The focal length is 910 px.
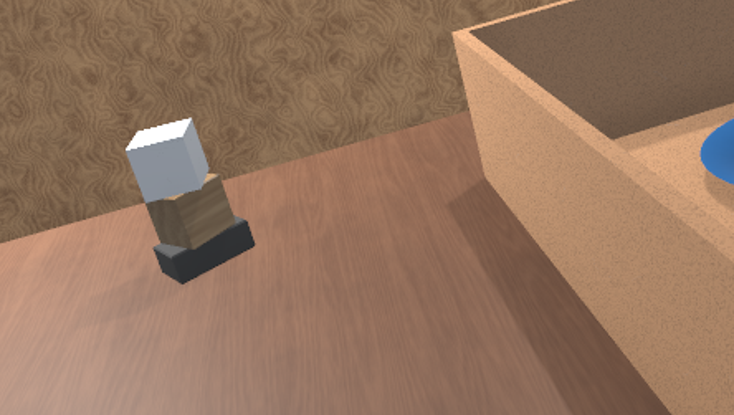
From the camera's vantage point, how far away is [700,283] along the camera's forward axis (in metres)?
0.330

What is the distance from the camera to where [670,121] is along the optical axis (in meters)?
0.712

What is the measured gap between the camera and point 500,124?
0.599 meters

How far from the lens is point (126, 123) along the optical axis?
99.3 cm

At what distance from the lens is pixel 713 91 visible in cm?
70.7

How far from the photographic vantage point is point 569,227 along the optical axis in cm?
49.8

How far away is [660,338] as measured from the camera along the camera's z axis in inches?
15.63
